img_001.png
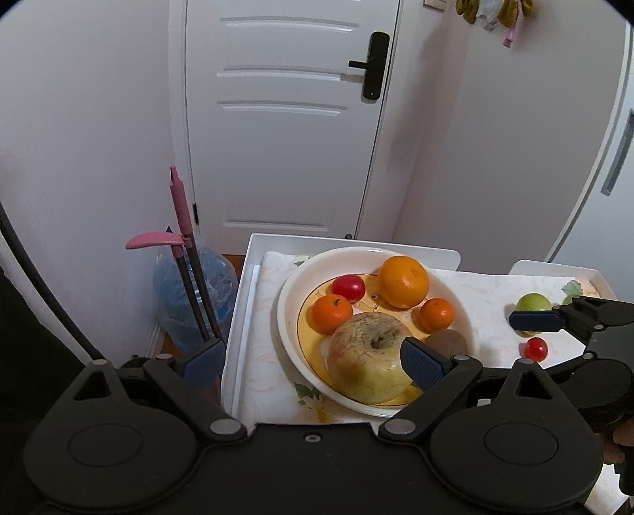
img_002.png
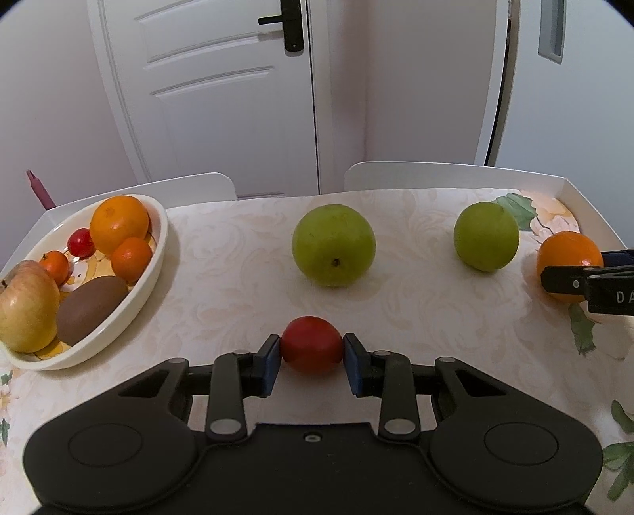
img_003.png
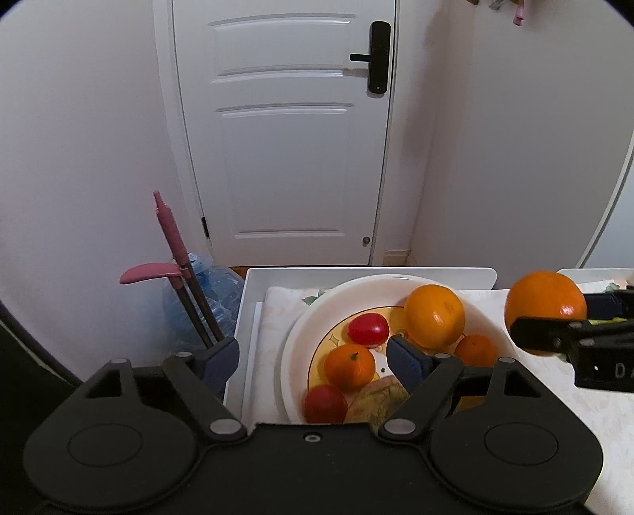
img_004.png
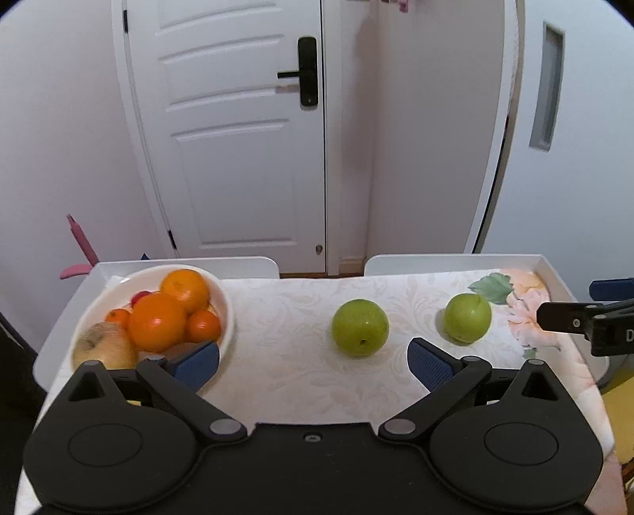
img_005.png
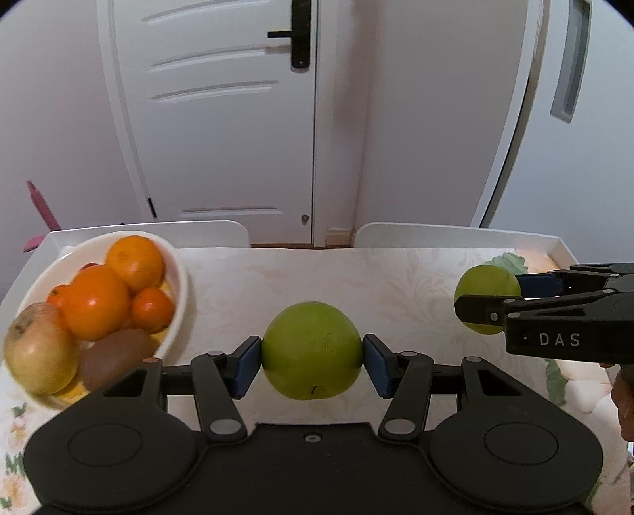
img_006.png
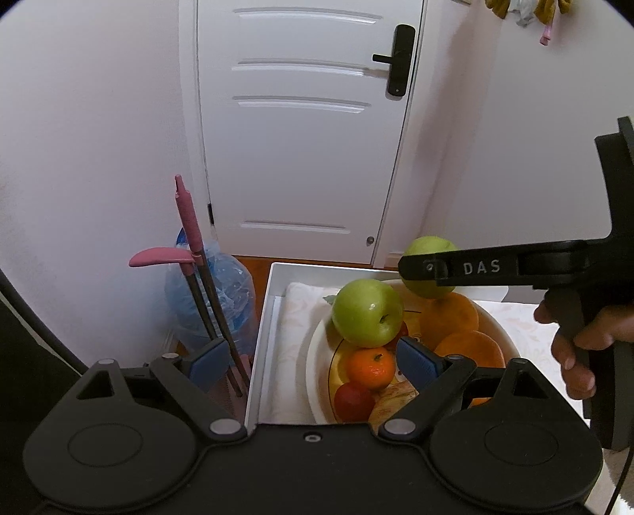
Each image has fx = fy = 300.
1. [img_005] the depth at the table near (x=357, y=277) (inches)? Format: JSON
{"result_in": 10.7}
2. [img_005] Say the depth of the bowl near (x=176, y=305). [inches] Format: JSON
{"result_in": 8.1}
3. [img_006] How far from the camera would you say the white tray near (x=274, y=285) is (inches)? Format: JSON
{"result_in": 10.7}
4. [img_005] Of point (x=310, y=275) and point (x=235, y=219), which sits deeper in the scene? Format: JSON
{"result": "point (x=235, y=219)"}
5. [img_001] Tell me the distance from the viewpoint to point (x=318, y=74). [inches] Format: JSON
{"result_in": 35.0}
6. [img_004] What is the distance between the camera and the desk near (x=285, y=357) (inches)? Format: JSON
{"result_in": 11.2}
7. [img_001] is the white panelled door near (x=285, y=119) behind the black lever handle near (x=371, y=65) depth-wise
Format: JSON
{"result": true}
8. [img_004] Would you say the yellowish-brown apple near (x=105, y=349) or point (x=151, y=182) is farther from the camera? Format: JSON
{"result": "point (x=151, y=182)"}
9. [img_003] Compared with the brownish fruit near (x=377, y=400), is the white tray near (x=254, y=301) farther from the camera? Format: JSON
{"result": true}
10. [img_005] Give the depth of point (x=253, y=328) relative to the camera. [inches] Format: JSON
{"result_in": 9.1}
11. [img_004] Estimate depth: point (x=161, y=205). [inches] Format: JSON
{"result_in": 48.1}
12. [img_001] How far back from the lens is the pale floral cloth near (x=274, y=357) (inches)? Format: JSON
{"result_in": 9.9}
